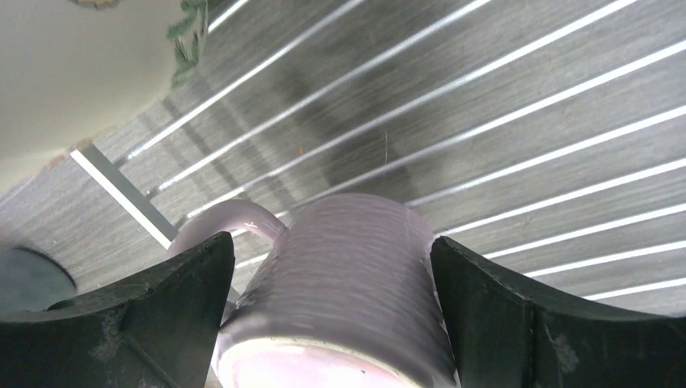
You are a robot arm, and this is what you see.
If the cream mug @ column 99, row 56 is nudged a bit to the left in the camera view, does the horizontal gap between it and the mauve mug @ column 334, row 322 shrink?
no
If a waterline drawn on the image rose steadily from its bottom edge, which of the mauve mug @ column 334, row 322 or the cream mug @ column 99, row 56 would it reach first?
the mauve mug
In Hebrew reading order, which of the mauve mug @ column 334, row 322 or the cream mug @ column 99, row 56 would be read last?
the cream mug
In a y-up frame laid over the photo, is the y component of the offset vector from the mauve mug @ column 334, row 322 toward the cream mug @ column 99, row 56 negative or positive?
positive
